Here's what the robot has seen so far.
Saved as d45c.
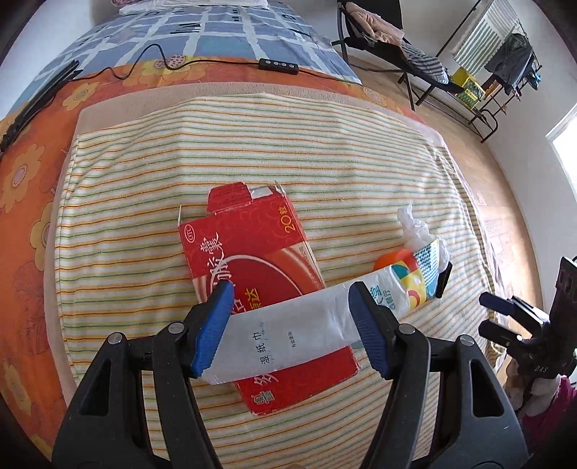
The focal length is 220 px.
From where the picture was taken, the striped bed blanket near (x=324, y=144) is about 0.228 m away.
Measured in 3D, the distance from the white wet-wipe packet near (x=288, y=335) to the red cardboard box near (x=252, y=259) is 0.050 m.
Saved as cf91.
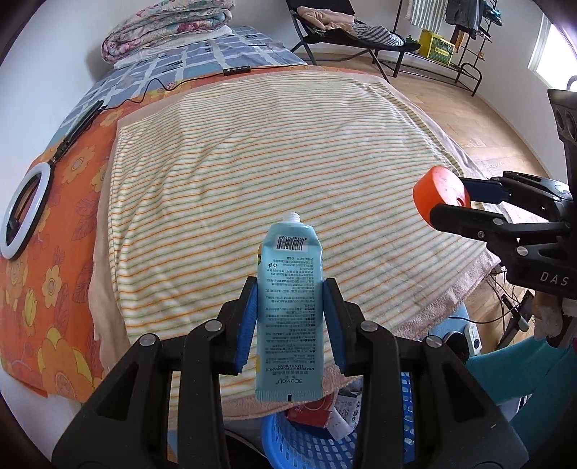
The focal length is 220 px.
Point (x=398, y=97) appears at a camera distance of 0.447 m.
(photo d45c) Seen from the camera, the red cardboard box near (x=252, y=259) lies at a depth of 0.133 m.
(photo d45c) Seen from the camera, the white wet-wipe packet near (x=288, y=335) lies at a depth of 0.108 m.
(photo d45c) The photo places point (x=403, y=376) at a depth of 0.050 m.
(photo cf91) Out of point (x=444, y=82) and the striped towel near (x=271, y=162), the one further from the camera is point (x=444, y=82).
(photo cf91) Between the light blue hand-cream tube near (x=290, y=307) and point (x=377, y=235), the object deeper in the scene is point (x=377, y=235).
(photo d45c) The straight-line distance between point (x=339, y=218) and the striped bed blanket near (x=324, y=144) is 0.088 m.
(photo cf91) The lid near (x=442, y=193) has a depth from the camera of 0.123 m.
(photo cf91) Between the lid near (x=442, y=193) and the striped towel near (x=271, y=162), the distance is 0.202 m.
